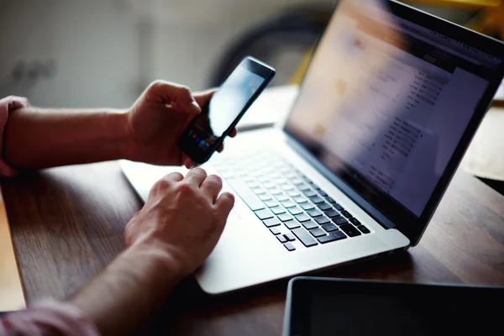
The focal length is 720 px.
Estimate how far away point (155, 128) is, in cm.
110.2
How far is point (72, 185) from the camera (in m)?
1.050
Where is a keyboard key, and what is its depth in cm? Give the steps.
Position in the image: (246, 194)
Opposite edges: (228, 179), (263, 208)
Size in the image = √((263 − 228)² + (208 − 179)²) = 45 px
Physical size ≈ 6.4 cm
Depth = focal length × physical size / size in the image = 720 × 6.4 / 45 = 102.4 cm
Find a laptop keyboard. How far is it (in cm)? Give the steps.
Position in the image: (287, 200)
Opposite edges: (218, 158), (353, 237)
Size in the image = √((353 − 218)² + (237 − 158)²) = 156 px
Physical size ≈ 21.7 cm
Depth = focal length × physical size / size in the image = 720 × 21.7 / 156 = 100.2 cm
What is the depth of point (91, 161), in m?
1.085
